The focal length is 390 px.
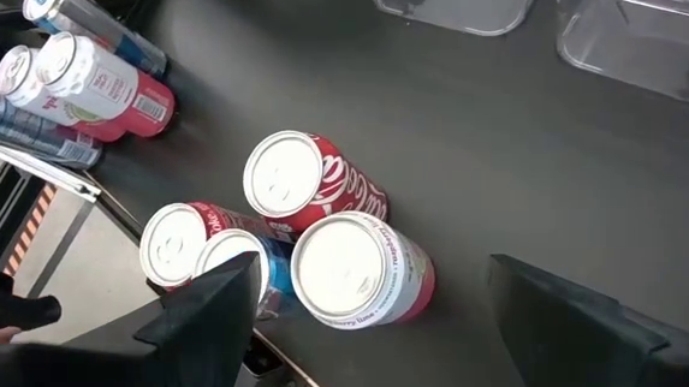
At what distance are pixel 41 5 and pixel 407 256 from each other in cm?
42.0

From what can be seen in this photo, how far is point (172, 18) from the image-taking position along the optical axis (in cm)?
50.7

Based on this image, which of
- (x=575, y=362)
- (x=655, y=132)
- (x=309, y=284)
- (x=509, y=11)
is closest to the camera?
(x=575, y=362)

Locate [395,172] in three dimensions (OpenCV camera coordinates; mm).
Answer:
(43, -18, 338)

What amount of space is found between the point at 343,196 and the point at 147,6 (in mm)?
471

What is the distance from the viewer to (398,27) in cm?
37.2

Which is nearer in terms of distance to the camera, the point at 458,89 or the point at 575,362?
the point at 575,362

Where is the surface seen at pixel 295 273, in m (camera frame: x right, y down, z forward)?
(-0.027, 0.043, 0.210)

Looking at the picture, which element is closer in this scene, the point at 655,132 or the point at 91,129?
the point at 655,132

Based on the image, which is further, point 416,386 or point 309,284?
point 416,386

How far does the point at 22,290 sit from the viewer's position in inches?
19.33

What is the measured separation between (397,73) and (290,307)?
235 mm

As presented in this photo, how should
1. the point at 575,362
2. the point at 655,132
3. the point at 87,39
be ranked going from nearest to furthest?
the point at 575,362 → the point at 655,132 → the point at 87,39

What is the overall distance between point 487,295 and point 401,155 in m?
0.132

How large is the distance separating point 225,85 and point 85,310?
30.5cm

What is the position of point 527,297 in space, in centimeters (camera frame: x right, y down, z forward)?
(4.1, 2.3, 8.7)

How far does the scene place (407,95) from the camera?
351 millimetres

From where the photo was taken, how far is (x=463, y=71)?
33.6cm

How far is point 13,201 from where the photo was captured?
1.684 feet

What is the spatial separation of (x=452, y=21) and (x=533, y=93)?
0.324 feet

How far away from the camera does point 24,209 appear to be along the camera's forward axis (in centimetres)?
52.1

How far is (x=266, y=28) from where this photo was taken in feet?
1.437

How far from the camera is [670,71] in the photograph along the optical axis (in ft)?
0.859
